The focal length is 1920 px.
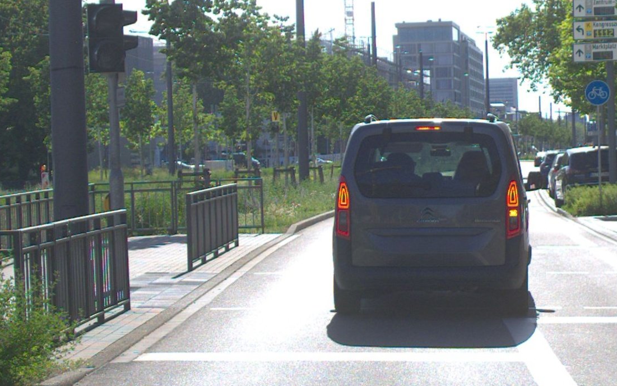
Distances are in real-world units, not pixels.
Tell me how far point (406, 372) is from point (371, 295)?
4.05m

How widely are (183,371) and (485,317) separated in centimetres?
450

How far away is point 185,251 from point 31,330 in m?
16.4

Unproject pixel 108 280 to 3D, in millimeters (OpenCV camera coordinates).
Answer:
(-1697, 741, 16446)

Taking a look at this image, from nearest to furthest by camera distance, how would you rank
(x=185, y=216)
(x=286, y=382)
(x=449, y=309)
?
(x=286, y=382), (x=449, y=309), (x=185, y=216)

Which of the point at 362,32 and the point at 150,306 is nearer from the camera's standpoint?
the point at 150,306

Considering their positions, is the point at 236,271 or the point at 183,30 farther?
the point at 183,30

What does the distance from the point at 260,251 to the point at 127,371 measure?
14305 mm

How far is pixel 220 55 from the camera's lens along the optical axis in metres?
36.6

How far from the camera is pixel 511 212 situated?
16.7m

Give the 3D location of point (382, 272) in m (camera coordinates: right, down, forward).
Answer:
(0.65, 0.69, 16.77)

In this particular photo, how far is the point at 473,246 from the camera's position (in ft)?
54.4

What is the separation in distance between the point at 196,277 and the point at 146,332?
21.0ft

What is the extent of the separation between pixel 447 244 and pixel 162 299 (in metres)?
3.64

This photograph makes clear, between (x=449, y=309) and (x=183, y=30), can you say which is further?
(x=183, y=30)

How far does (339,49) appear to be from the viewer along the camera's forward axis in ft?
223

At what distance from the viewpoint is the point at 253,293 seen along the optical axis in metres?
20.3

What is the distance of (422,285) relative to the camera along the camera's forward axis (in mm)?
16661

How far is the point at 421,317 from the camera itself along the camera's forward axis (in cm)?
1738

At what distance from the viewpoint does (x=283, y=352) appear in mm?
14539

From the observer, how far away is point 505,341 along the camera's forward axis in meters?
15.2

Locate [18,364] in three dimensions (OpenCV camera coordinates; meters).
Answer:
(-1.72, 1.01, 11.47)

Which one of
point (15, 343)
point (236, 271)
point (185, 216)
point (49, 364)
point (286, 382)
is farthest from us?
point (185, 216)
